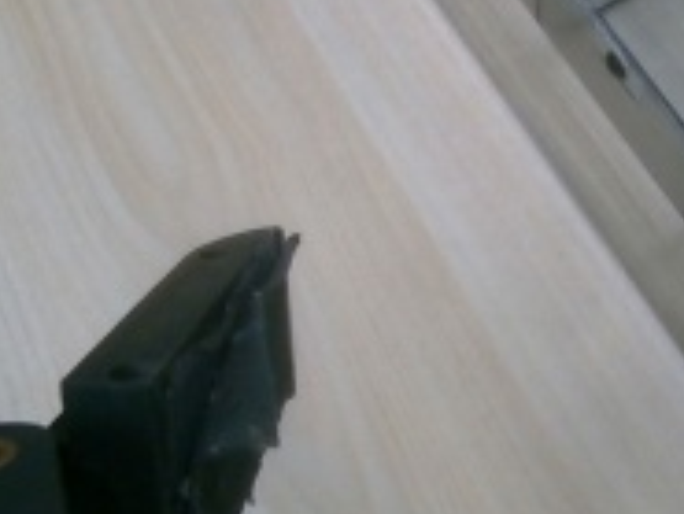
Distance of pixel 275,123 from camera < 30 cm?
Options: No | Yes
Yes
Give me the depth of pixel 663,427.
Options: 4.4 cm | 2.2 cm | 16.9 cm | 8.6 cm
16.9 cm
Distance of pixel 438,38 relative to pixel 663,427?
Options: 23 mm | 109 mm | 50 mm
109 mm
